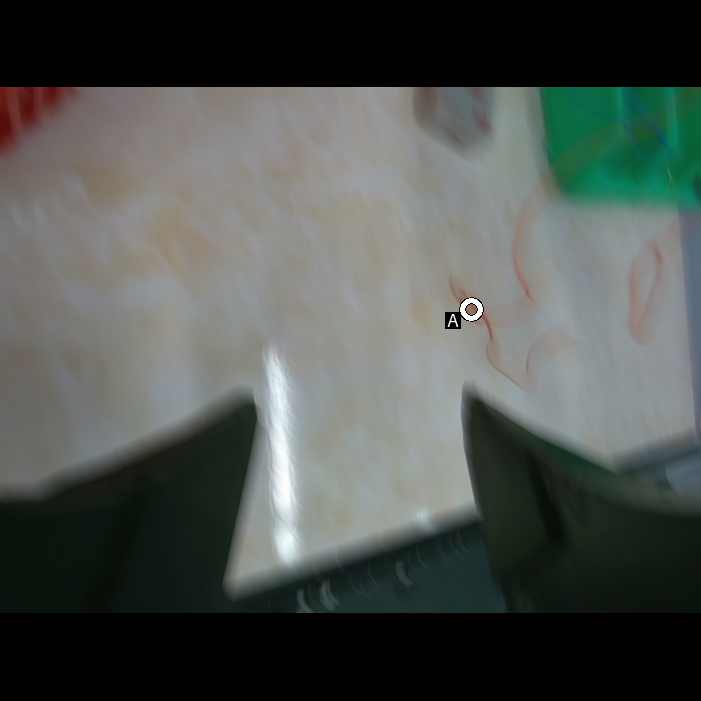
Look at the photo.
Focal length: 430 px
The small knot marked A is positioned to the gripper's right.
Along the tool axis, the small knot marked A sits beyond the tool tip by 20 centimetres.
